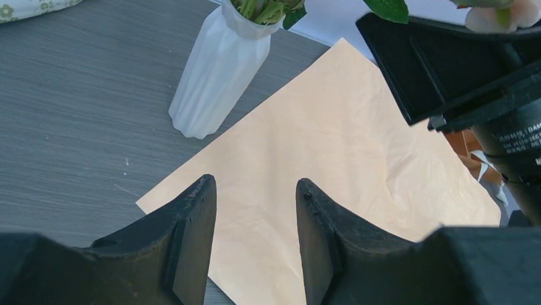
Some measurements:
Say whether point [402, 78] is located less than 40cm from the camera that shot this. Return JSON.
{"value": true}
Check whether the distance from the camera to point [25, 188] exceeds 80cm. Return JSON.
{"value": false}
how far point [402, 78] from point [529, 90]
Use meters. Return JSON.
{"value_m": 0.069}
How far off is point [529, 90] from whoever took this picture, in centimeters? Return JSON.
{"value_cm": 19.0}
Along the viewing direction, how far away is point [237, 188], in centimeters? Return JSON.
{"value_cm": 49.2}
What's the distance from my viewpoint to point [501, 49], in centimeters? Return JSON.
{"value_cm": 17.9}
